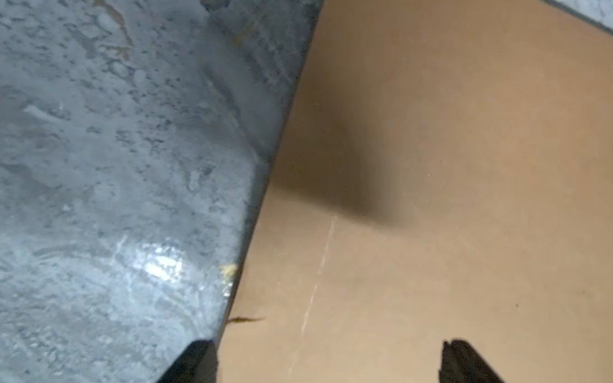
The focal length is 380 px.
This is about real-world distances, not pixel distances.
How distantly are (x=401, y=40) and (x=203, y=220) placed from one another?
3.06 inches

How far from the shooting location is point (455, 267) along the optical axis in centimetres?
13.0

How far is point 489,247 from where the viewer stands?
129 millimetres

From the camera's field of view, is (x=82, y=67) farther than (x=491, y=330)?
No

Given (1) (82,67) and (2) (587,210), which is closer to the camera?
(1) (82,67)

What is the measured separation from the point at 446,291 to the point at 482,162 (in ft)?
0.146

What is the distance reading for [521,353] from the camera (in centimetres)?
14.4

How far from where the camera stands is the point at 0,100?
0.104 m

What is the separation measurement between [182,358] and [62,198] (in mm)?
57

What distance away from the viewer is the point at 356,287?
128 millimetres

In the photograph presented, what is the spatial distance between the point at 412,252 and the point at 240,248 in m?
0.056

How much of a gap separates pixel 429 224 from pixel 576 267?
62 millimetres

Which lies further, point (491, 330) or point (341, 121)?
point (491, 330)

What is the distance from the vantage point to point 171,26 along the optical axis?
0.333 feet

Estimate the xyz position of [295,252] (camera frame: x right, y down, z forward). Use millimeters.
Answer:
(-3, 17, 123)

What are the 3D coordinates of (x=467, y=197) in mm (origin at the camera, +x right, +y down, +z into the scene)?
(54, 1, 123)

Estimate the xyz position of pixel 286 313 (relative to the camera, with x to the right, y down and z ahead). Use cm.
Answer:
(-0.6, 3.6, 12.8)

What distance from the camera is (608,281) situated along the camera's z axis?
13.9 centimetres

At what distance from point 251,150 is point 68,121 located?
0.162 feet

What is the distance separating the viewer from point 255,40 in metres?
0.104

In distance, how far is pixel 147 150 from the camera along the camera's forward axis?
0.111 metres
